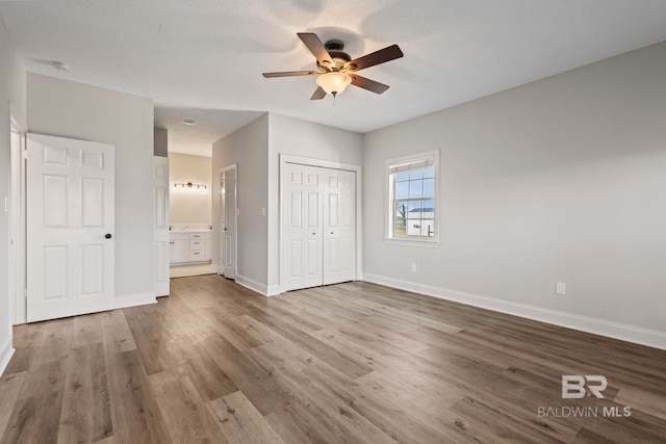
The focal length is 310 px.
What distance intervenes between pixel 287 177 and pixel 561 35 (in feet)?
11.9

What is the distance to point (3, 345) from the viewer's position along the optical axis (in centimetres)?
245

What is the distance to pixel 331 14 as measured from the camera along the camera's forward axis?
2441 millimetres

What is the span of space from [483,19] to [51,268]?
16.4 feet

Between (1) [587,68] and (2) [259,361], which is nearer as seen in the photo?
(2) [259,361]

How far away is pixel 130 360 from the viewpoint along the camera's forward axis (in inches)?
102

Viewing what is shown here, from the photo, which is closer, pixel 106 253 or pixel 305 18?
pixel 305 18

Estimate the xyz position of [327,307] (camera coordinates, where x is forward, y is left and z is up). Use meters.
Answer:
(4.13, 0.08, -1.13)

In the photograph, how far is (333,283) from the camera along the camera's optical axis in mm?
5559

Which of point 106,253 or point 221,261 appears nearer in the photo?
point 106,253

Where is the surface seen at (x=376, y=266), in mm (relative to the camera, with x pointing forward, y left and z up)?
(5695, -788, -817)

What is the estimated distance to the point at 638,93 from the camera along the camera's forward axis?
2975mm

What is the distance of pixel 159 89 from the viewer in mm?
3902

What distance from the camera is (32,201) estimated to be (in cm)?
343

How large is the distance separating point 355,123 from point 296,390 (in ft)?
14.1

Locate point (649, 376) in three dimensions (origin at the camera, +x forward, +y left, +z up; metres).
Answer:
(2.36, -2.39, -1.17)

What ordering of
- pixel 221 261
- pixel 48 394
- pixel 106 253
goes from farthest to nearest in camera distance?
pixel 221 261
pixel 106 253
pixel 48 394

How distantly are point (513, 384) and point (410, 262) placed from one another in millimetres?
2868

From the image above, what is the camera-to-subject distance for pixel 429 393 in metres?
2.13

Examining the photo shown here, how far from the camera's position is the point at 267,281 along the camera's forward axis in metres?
4.75

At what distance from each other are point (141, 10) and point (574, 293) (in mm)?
4844

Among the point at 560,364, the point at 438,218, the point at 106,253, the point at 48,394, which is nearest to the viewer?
the point at 48,394

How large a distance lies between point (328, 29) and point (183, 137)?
4.64 m
